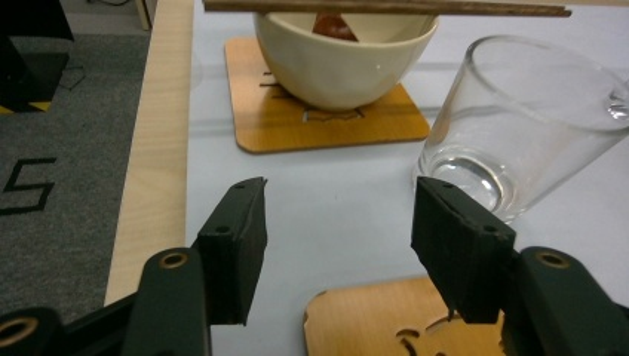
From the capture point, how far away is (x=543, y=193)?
148mm

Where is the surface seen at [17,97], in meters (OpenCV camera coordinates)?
(-1.016, -0.280, 1.094)

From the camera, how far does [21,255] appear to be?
0.779 meters

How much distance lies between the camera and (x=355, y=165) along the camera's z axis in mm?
208

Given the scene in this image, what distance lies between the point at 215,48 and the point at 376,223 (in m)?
0.206

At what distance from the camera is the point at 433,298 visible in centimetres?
14.7

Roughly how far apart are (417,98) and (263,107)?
5.05 inches

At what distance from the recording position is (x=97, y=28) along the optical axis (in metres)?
1.467

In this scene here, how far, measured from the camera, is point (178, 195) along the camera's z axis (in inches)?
7.88

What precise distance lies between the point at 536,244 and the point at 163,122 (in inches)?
10.24

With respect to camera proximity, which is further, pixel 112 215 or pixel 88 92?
pixel 88 92

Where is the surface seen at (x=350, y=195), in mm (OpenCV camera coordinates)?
(22, 10, 193)

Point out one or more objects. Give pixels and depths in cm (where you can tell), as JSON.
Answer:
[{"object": "flat wooden coaster", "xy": [386, 318], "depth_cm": 13.9}, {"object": "cream bowl", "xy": [344, 57], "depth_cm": 17.3}, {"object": "clear glass tumbler", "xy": [519, 123]}]

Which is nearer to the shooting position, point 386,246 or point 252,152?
point 386,246

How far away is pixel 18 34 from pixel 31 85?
16.3cm

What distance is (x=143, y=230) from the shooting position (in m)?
0.183

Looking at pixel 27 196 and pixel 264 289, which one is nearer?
pixel 264 289

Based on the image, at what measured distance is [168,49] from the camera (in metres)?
0.301
